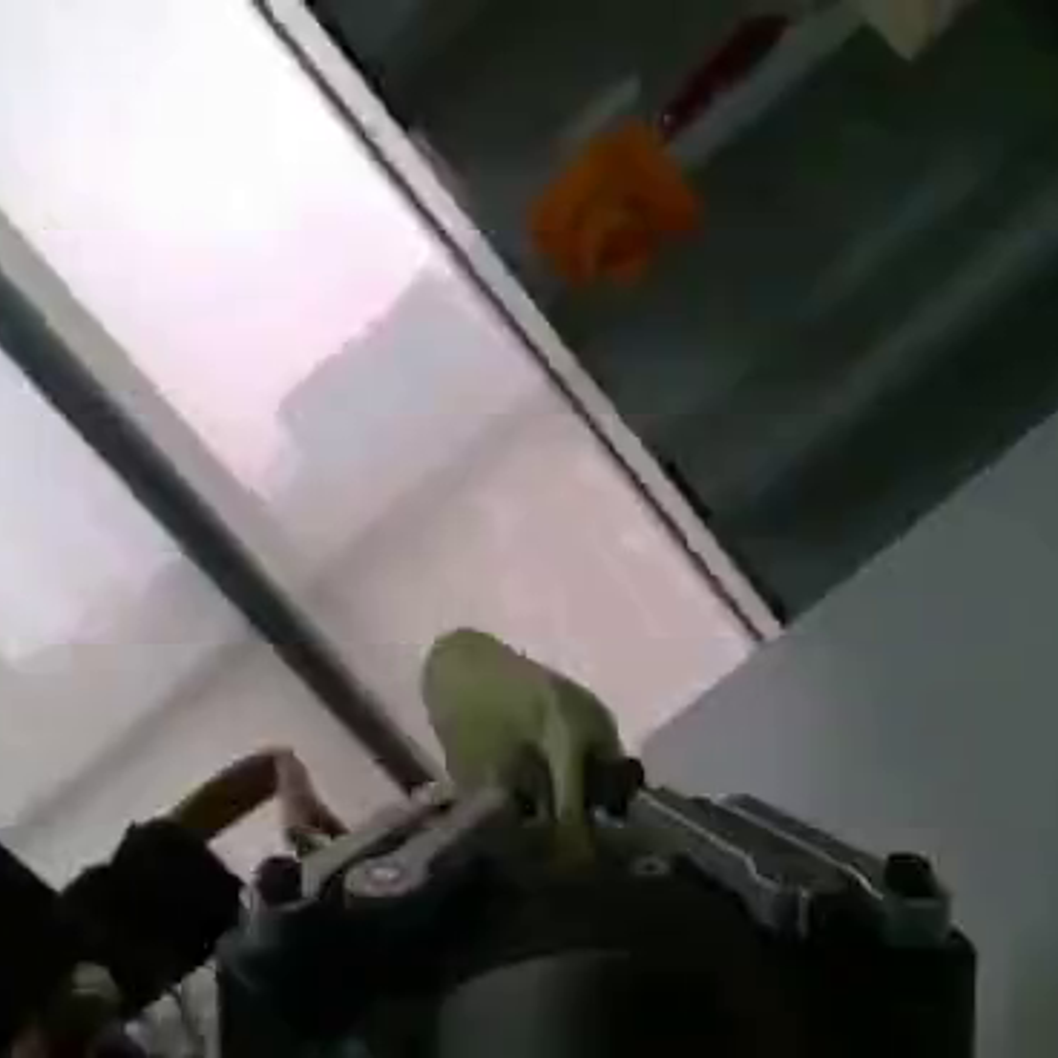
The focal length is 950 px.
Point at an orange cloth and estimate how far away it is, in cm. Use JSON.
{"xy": [622, 202], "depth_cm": 108.7}
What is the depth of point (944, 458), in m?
1.55
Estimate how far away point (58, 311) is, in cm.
167.3
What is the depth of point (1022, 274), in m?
1.14
